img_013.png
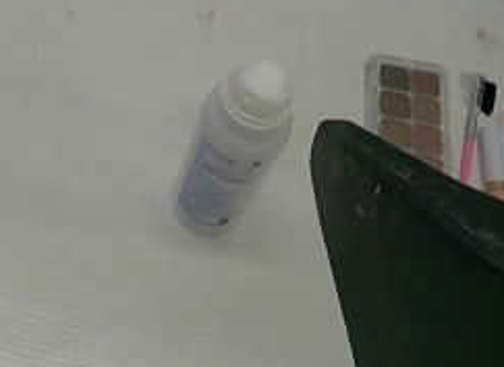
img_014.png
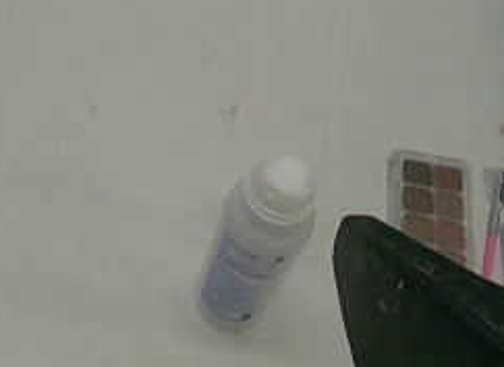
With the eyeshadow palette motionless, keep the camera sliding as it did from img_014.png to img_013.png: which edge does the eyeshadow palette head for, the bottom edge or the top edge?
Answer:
the top edge
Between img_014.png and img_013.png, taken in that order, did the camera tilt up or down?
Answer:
down
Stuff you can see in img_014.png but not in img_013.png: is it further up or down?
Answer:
up
